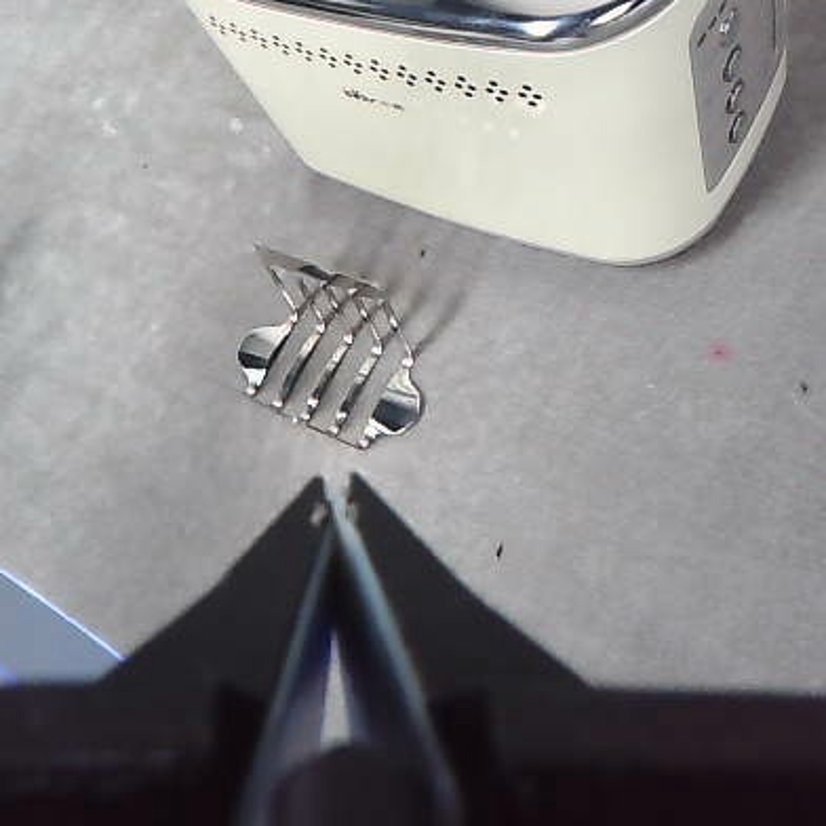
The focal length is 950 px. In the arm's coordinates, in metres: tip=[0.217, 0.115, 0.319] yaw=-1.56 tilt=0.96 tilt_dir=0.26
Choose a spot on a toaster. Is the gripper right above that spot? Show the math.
Toaster: at (569, 89)
Spot straight below the gripper: (597, 785)
Gap right in the image ≈ 0.035 m, after correcting for the viewing angle (in raw pixels, the point is left of the landing spot)
Gap up in the image ≈ 0.208 m
Image right, in the arm's axes = (cos(yaw), sin(yaw)) = (cos(-1.56), sin(-1.56)) = (0.011, -1.000)
Image up, in the arm's axes = (-sin(yaw), cos(yaw)) = (1.000, 0.011)
Move = gap right × image right + gap up × image up = 0.035 × (0.011, -1.000) + 0.208 × (1.000, 0.011) = (0.208, -0.033) m
Goal = tip + move = (0.217, 0.115) + (0.208, -0.033) = (0.425, 0.082) m
Length of the move = √(0.208² + (-0.033)²) = 0.211 m
Lined up (within 0.02 m)? 0.211 ≥ 0.02, so no
